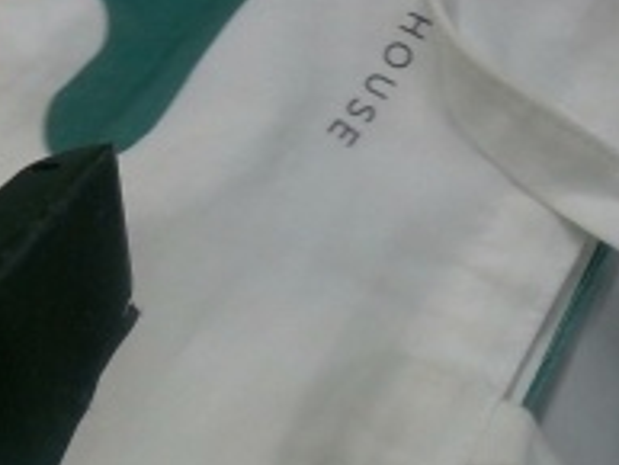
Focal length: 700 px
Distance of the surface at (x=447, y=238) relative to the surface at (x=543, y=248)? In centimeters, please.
About 2.7 cm.
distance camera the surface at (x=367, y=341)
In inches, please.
About 7.3 in.
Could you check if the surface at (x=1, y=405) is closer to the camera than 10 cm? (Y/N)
Y
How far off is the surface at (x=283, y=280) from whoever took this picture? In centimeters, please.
19.4 cm or so.
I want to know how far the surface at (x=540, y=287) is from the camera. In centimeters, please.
19.0 cm from the camera.
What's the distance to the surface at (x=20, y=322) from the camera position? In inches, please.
Depth: 3.1 in.
